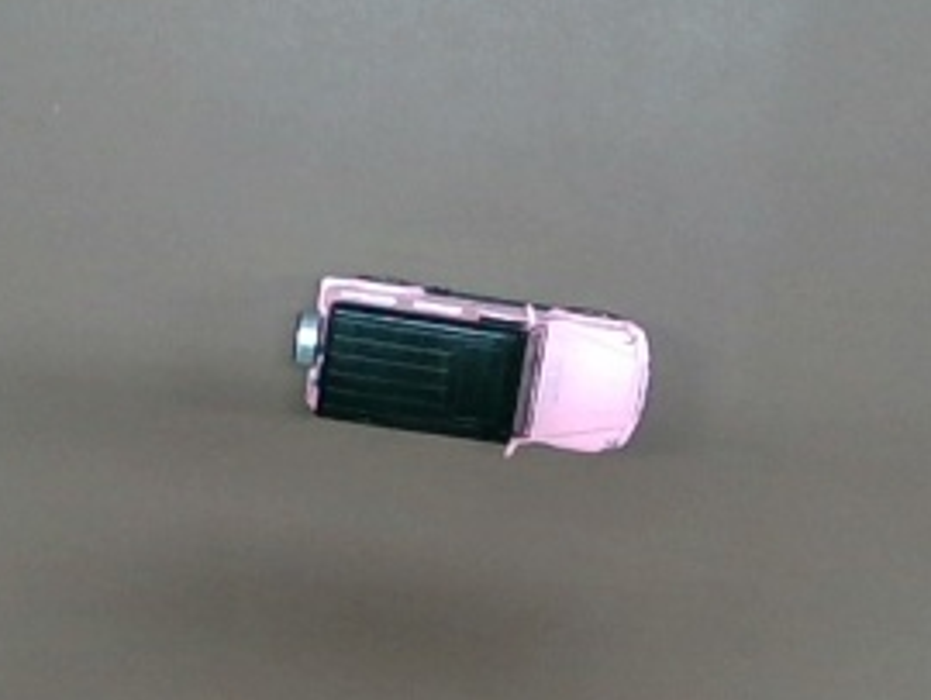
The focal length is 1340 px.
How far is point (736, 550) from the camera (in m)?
0.524
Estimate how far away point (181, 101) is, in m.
0.502
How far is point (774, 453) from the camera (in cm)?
51.8
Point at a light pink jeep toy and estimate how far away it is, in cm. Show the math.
Position in the image: (405, 356)
Endpoints: (293, 341), (641, 394)
Apparent size = sqrt((641 - 293)^2 + (394 - 341)^2) = 352 px
Real size ≈ 12.9 cm
Depth = focal length * real size / apparent size = 1340 * 12.9 / 352 = 49.1 cm
